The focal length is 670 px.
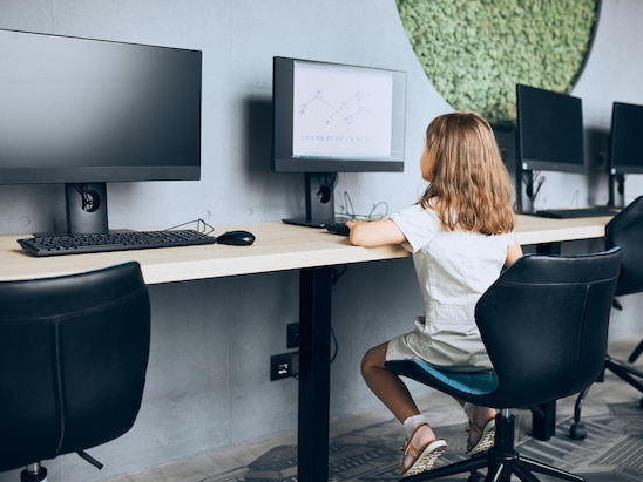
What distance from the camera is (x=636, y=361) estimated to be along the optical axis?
141 inches

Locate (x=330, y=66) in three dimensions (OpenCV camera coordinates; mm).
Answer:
(29, -582, 2238)

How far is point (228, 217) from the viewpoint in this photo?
7.46 feet

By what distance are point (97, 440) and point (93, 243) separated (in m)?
0.51

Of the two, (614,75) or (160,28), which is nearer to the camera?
(160,28)

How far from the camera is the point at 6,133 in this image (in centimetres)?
161

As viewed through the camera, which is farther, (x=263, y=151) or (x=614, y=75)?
(x=614, y=75)

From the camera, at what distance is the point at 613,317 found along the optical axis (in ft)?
13.1

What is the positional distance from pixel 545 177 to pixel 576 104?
0.39 metres

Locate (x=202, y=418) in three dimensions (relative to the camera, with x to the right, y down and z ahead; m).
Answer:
(-0.41, 0.61, 2.30)

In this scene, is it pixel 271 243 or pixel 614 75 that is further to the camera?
pixel 614 75

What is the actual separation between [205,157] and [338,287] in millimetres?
773

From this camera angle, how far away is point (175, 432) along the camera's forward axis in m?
2.24

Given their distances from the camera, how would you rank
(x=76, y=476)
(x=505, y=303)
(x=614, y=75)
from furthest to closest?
(x=614, y=75)
(x=76, y=476)
(x=505, y=303)

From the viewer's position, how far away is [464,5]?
9.82ft

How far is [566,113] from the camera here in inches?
126

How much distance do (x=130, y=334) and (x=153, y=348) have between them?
90cm

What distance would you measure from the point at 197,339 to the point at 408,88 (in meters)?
1.34

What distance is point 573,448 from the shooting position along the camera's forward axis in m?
2.44

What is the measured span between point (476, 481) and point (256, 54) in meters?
1.57

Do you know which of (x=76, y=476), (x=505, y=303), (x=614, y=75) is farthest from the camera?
(x=614, y=75)

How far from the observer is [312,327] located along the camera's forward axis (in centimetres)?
183

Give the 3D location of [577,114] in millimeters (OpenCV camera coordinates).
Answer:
(1253, -620, 3290)
